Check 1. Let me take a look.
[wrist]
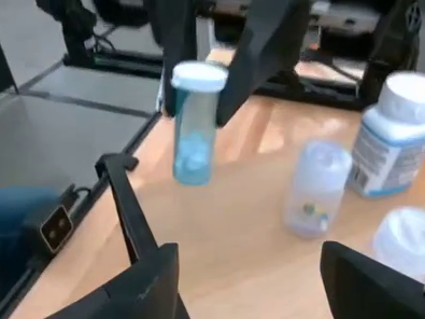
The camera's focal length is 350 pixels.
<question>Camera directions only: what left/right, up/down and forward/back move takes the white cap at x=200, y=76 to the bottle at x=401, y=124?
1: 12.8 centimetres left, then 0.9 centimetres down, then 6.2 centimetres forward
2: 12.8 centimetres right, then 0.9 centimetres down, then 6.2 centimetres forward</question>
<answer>2</answer>
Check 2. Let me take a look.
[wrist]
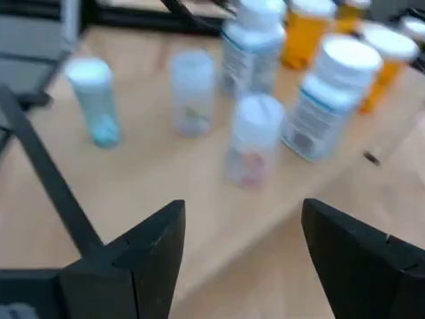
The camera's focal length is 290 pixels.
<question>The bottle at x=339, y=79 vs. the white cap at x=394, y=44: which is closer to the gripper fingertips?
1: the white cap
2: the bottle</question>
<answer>2</answer>
